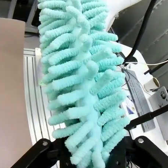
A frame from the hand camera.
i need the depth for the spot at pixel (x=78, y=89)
9 cm.
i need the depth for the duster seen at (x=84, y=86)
9 cm.
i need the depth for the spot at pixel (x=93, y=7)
11 cm.
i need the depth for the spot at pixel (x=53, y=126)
57 cm.
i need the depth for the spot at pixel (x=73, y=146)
8 cm.
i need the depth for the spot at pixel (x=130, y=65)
100 cm.
